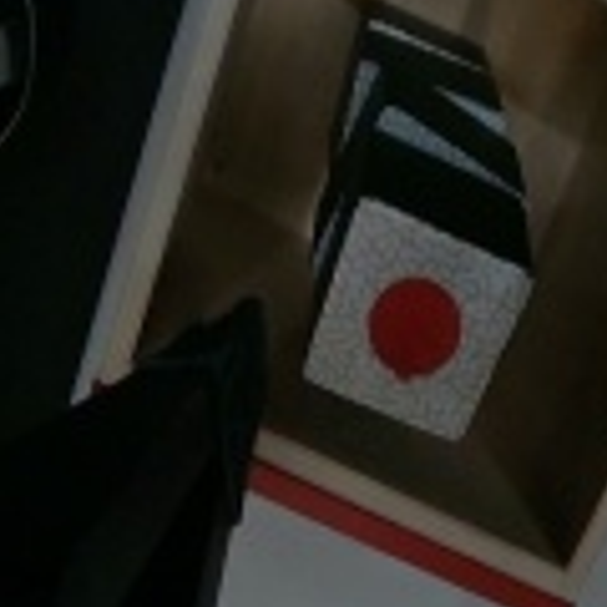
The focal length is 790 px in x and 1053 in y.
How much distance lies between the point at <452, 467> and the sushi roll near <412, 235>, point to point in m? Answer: about 0.065 m
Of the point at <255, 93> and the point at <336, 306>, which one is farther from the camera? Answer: the point at <255, 93>
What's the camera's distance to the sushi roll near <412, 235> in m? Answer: about 0.131 m
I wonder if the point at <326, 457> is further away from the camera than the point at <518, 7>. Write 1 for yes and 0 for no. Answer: 0
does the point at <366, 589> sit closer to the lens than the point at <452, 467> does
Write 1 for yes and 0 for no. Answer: 0
